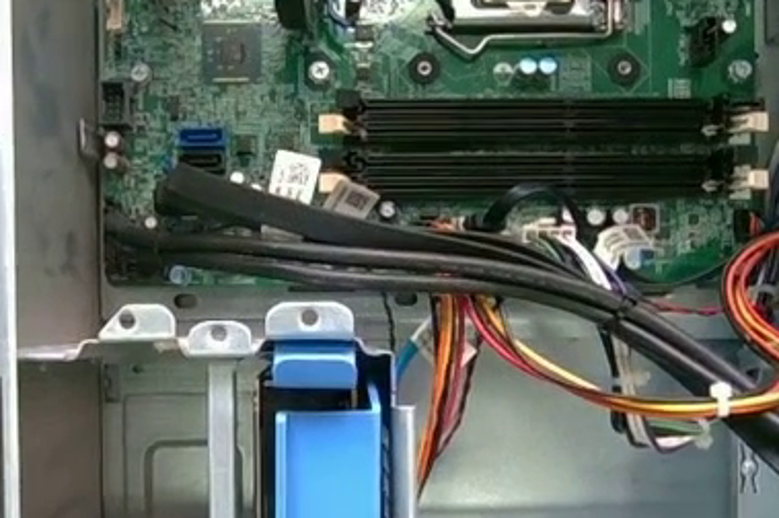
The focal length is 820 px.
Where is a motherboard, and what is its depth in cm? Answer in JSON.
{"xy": [397, 31], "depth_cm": 30.2}
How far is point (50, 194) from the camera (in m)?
0.248
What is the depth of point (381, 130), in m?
0.296
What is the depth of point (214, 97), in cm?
30.1
